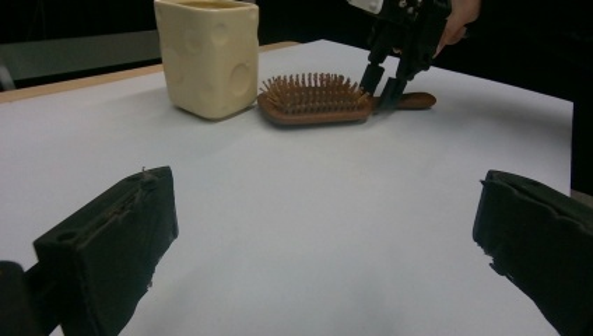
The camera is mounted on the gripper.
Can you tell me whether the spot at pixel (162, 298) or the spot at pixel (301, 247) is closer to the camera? I'd say the spot at pixel (162, 298).
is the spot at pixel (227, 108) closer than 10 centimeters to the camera nope
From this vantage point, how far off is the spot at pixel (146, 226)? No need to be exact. 7 centimeters or so.
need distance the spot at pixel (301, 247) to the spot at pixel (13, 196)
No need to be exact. About 20 centimeters.
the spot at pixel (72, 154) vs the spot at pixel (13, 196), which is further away The spot at pixel (72, 154) is further.
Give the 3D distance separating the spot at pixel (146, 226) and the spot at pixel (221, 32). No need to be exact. 25 centimeters or so.
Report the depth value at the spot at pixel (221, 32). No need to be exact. Close to 28 centimeters.
